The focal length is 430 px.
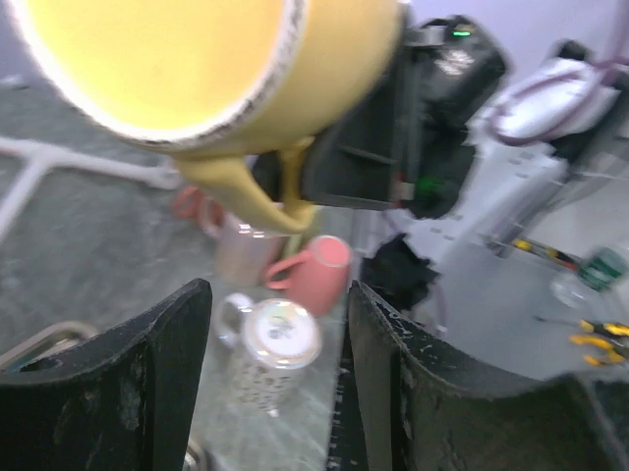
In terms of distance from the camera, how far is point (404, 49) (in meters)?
0.20

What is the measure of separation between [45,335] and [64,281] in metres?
0.08

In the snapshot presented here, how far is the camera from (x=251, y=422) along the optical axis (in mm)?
492

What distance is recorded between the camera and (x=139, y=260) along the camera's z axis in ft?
1.94

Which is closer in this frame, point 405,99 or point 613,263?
point 405,99

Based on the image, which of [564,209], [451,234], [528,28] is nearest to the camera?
[451,234]

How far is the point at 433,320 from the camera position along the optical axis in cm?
68.6

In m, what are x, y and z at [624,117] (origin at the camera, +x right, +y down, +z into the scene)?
(0.313, -0.120, 0.440)

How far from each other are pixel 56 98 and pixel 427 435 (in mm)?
909

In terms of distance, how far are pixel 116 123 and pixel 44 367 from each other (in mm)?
47

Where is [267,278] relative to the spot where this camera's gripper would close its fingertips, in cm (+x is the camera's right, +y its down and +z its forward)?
(-5.5, 4.3, 46.0)

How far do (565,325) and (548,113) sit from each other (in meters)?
0.54

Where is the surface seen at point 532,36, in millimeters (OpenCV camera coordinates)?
(314, -288, 624)

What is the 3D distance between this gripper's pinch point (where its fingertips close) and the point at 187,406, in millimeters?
50

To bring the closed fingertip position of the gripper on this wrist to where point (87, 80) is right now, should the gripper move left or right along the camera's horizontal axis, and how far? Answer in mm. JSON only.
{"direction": "left", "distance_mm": 31}

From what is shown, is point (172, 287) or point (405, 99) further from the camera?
point (172, 287)

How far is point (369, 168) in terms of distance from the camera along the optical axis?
0.20 m

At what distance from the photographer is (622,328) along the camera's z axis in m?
0.80

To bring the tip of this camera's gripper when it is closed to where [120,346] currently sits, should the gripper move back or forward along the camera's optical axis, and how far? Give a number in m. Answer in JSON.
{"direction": "back", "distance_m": 0.065}

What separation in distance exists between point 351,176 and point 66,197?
59.1 cm

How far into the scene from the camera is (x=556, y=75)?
1.368ft

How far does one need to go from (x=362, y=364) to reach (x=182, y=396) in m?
0.05

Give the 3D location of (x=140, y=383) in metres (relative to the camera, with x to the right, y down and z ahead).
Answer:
(-0.034, 0.029, 0.081)

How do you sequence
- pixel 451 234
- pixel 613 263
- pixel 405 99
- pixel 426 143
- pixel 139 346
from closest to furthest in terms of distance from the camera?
pixel 139 346 < pixel 405 99 < pixel 426 143 < pixel 451 234 < pixel 613 263

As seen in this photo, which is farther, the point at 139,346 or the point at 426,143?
the point at 426,143

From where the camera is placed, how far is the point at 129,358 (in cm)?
7.8

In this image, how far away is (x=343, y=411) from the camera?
0.54m
